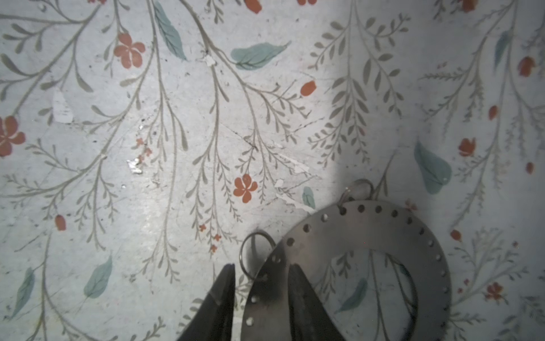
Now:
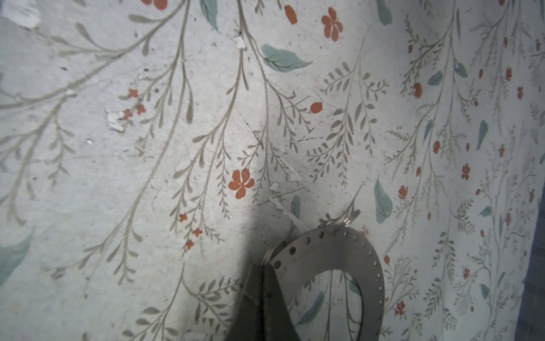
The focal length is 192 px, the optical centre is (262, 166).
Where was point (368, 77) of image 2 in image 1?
[372, 23]
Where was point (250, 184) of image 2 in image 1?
[254, 187]
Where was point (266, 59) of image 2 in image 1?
[238, 63]
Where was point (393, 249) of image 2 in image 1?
[465, 222]
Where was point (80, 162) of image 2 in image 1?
[122, 202]
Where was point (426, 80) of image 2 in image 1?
out of view
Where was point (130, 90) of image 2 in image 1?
[137, 140]
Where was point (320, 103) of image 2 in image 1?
[312, 82]
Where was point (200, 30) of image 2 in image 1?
[172, 68]
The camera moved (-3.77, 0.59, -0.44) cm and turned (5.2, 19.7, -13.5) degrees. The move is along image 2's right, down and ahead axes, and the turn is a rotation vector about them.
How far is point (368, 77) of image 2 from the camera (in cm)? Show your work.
In image 1: (372, 23)
Lens distortion: small, but non-square pixels can throw off triangulation
Depth by eye ≈ 13.1 cm
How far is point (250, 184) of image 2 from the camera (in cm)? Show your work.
In image 1: (254, 187)
Lens distortion: small
Corrected for the turn = (254, 187) rotated by (-5.2, -19.7, 13.5) degrees = (176, 196)
Parallax in x = 176 - 250 = -74 px
Pixels from centre = 176 - 262 = -86 px
Depth = (focal length * move right - pixels from centre * move ahead) / parallax = (192 * (-3.77) - (-86) * (-0.44)) / (-74) = (-723.84 - 37.84) / (-74) = -761.68 / (-74) = 10.3 cm
